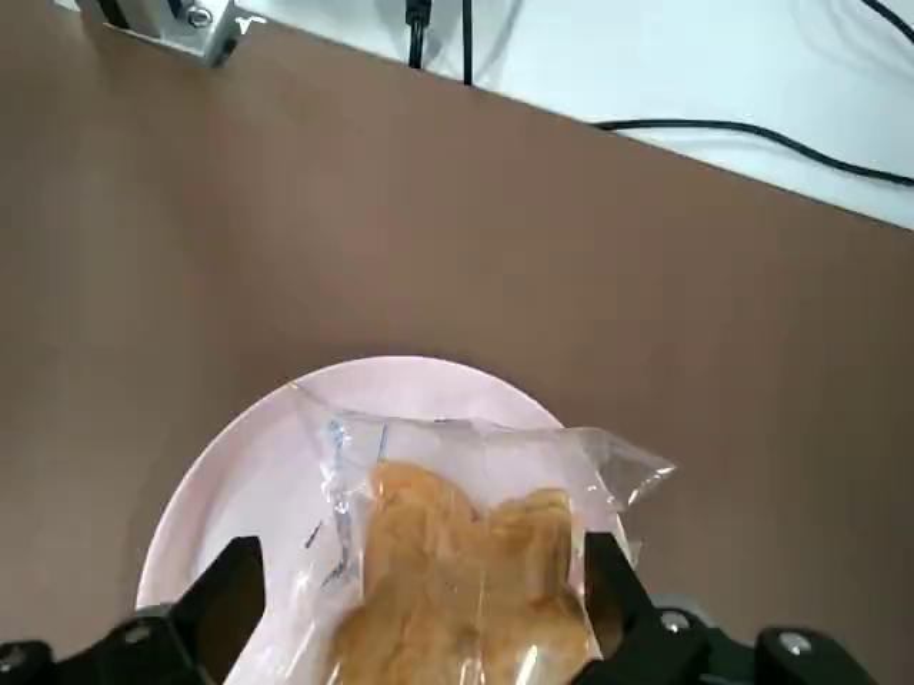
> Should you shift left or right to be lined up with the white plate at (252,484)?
Left.
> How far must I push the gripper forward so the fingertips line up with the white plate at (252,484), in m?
About 0.067 meters along the axis.
